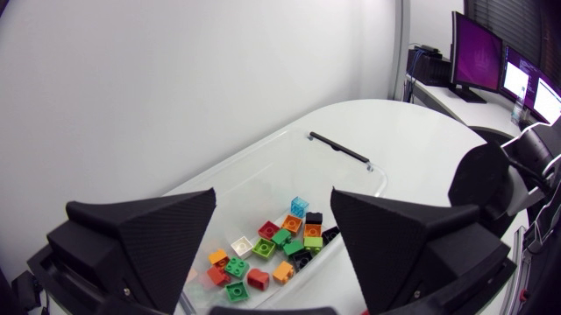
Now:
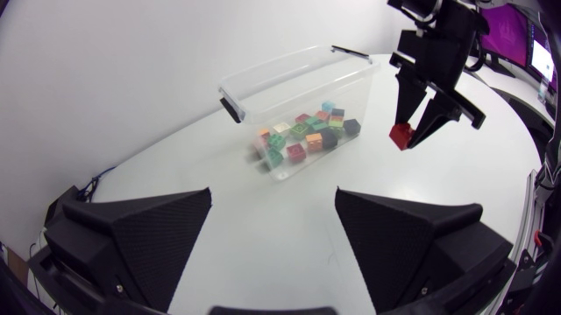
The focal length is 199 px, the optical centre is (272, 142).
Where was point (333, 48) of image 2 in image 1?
[311, 136]
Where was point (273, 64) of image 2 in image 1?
[224, 173]
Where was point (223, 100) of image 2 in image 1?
hidden
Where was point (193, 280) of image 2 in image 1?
out of view
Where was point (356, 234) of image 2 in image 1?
on the gripper
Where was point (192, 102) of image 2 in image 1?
[127, 189]
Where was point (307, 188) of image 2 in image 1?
out of view
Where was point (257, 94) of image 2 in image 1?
hidden
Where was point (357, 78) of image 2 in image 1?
hidden
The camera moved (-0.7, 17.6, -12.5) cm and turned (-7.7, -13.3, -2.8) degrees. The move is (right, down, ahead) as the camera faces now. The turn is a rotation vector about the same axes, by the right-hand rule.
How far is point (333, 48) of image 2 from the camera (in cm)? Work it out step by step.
Same point in image 1: (311, 136)
Lens distortion: too large to triangulate
Depth: about 41.0 cm
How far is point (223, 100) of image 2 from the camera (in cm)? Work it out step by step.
Same point in image 1: hidden, so can't triangulate
Depth: about 35.5 cm
